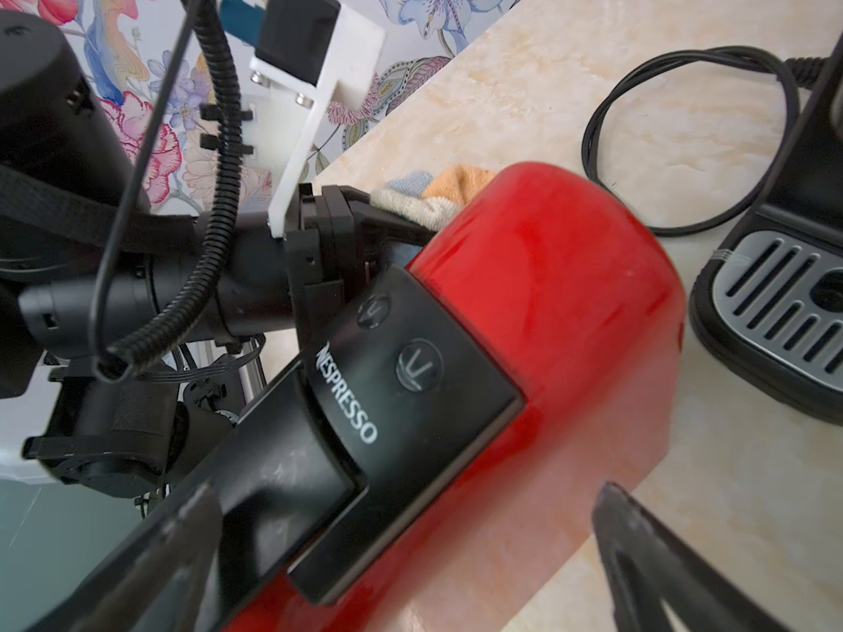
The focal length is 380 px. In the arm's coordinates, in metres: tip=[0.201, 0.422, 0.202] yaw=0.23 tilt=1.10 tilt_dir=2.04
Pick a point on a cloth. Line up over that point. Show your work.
Cloth: pixel (428, 200)
Where the gripper would land: (409, 510)
Error right in the picture ≈ 0.000 m
Error up in the picture ≈ 0.124 m
Picture right, in the arm's axes = (cos(yaw), sin(yaw)) = (cos(0.23), sin(0.23)) = (0.974, 0.228)
Picture up, in the arm's axes = (-sin(yaw), cos(yaw)) = (-0.228, 0.974)
Move = error right × picture right + error up × picture up = 0.000 × (0.974, 0.228) + 0.124 × (-0.228, 0.974) = (-0.028, 0.121) m
New position = tip + move = (0.201, 0.422) + (-0.028, 0.121) = (0.173, 0.543) m
Length of the move = √((-0.028)² + 0.121²) = 0.124 m
Lined up already (within 0.02 m)? 0.124 ≥ 0.02, so no
